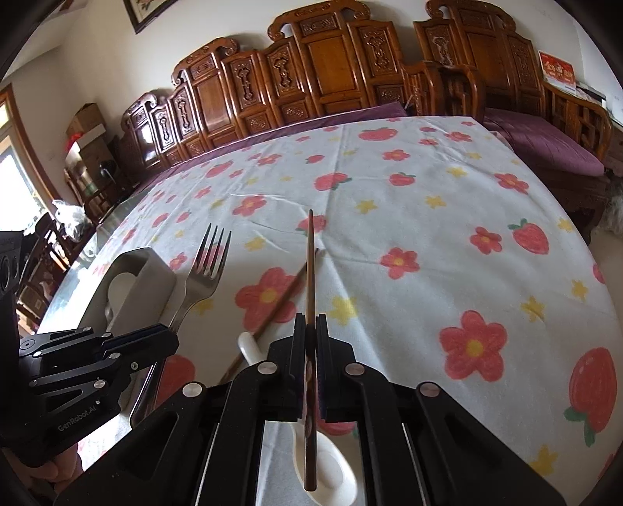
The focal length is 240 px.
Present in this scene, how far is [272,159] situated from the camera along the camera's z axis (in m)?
0.456

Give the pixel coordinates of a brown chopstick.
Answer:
(310, 257)

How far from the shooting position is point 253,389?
67 millimetres

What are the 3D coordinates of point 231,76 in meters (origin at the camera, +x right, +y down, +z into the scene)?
(-0.429, -1.019, 0.967)

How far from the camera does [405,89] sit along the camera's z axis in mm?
810

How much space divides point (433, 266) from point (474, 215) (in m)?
0.090

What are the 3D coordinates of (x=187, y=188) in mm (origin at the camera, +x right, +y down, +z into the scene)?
(-303, -182, 518)

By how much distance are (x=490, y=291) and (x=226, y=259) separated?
275 mm

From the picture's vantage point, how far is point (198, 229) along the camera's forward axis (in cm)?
34.9

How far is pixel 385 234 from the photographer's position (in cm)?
22.7

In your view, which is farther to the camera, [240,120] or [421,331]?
[240,120]

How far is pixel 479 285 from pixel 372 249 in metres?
0.104

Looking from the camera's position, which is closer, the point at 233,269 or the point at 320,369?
the point at 320,369

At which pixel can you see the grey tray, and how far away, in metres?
(156, 280), 0.241 metres

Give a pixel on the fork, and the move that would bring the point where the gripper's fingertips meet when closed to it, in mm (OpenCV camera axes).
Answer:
[206,265], offset (-129, -33, 149)

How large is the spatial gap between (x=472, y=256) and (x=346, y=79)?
110.6cm

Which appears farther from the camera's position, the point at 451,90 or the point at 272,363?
the point at 451,90

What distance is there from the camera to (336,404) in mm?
66

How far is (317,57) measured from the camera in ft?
2.744

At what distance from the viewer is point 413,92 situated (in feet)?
2.289
